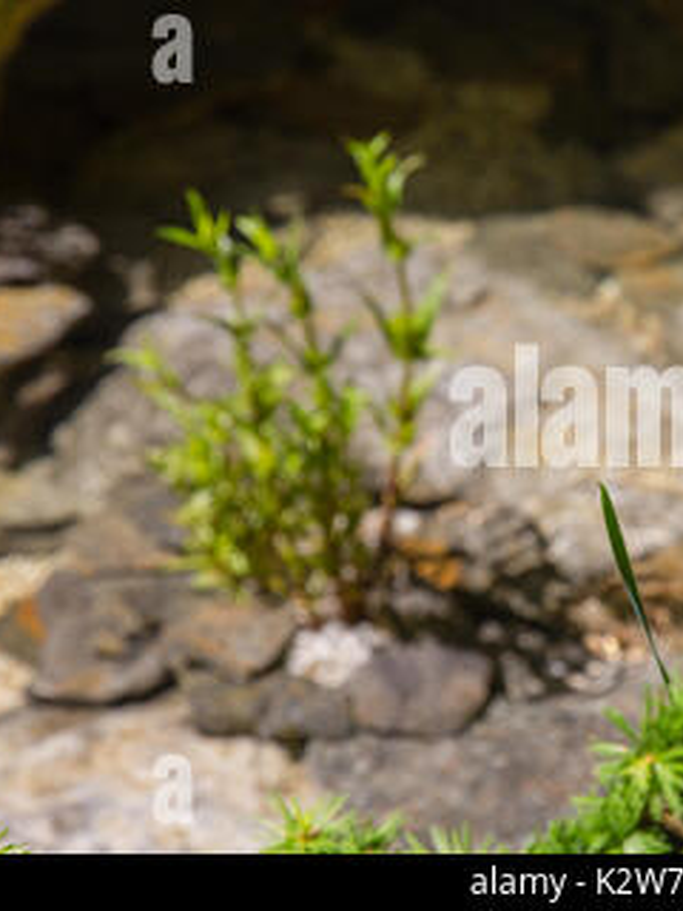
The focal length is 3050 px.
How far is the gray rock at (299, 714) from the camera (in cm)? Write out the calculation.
Endpoints: (258, 720), (353, 720)
Actual size ~ 4.5 cm
Size in the image = 353 - 258 = 95 px
Distance = focal length * actual size / size in the image = 3050 * 4.5 / 95 = 144.5 cm
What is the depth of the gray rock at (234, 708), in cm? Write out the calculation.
Endpoints: (184, 688), (273, 688)
Actual size ~ 4.2 cm
Size in the image = 273 - 184 = 89 px
Distance = focal length * actual size / size in the image = 3050 * 4.2 / 89 = 143.9 cm
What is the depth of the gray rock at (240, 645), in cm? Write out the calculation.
Endpoints: (169, 627), (286, 652)
Actual size ~ 5.9 cm
Size in the image = sqrt((286 - 169)**2 + (652 - 627)**2) = 120 px
Distance = focal length * actual size / size in the image = 3050 * 5.9 / 120 = 150.0 cm
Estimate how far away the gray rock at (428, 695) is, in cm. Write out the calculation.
Endpoints: (346, 685), (492, 692)
Actual size ~ 7.0 cm
Size in the image = sqrt((492 - 346)**2 + (692 - 685)**2) = 146 px
Distance = focal length * actual size / size in the image = 3050 * 7.0 / 146 = 146.2 cm
